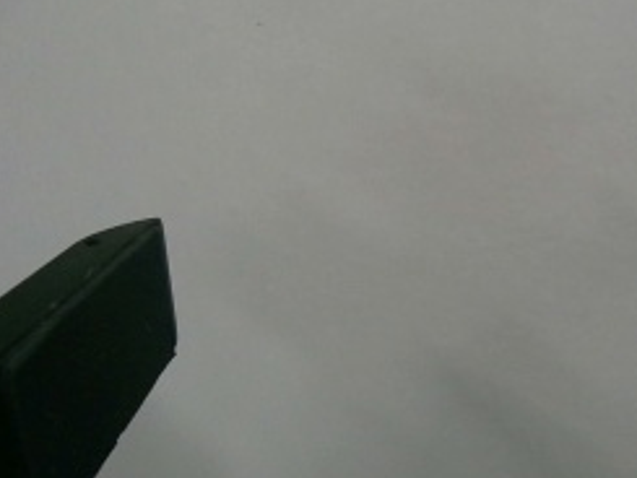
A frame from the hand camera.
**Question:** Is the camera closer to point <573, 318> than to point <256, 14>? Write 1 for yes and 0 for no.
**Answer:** 1

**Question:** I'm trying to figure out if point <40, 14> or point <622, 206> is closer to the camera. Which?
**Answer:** point <622, 206>

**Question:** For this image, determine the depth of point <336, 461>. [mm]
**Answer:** 156 mm

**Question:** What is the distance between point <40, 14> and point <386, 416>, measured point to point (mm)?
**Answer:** 225 mm

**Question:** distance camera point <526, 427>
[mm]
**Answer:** 149 mm

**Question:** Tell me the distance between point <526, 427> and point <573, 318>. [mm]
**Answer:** 35 mm

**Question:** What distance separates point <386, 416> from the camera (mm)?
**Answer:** 158 mm

